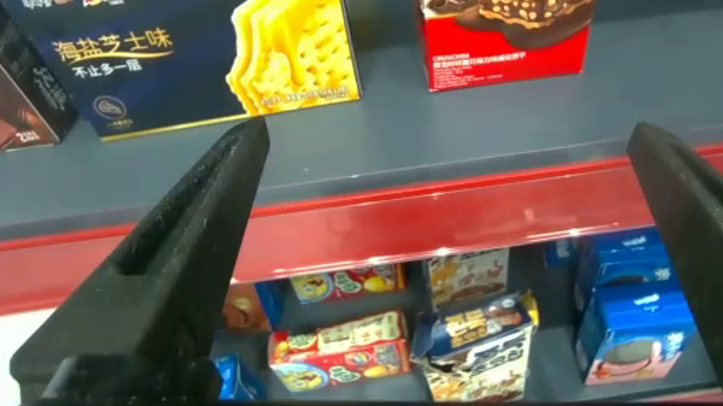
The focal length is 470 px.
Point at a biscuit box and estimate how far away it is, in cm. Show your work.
Location: (195, 37)
Edge pixels: (38, 47), (341, 1)
Apparent size = sqrt((341 - 38)**2 + (47 - 1)**2) = 306 px
Actual size ~ 15.9 cm
Depth = focal length * actual size / apparent size = 470 * 15.9 / 306 = 24.4 cm
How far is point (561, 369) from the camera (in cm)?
55.1
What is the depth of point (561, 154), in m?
0.245
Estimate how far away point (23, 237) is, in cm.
25.0
